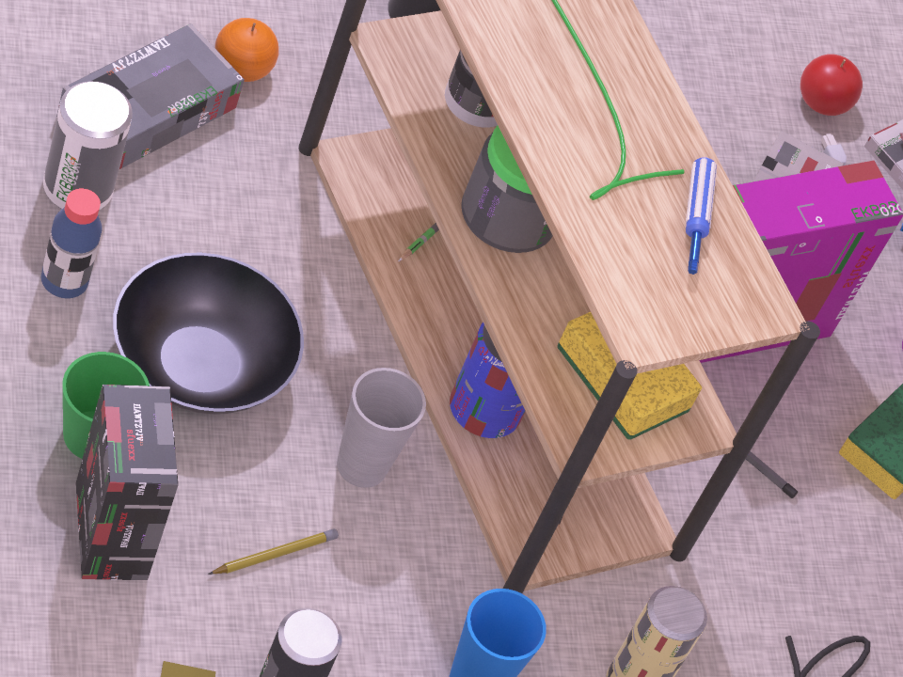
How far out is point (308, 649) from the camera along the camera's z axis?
7.952ft

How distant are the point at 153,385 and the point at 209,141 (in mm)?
306

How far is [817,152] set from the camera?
3.025 meters

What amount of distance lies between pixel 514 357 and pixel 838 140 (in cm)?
64.7

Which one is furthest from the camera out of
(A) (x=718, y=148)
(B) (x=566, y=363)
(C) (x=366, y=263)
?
(A) (x=718, y=148)

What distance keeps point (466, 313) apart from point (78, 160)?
39.2 centimetres

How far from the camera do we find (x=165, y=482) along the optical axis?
2454 millimetres

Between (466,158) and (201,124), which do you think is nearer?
(466,158)

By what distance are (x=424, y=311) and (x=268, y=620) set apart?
0.373 metres

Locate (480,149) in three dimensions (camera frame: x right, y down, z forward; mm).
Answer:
(26, -172, 2708)

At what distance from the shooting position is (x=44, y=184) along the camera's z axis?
2.786 metres

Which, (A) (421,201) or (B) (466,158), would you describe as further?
(A) (421,201)

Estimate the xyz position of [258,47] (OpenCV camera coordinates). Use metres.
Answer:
(-0.187, -0.282, 2.889)

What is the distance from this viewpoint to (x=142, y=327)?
271.5 cm

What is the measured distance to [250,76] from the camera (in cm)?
290.2

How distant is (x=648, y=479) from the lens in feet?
9.100

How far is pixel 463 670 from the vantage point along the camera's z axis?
2.549 metres

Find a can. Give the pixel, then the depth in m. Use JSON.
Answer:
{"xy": [87, 142], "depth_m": 2.699}
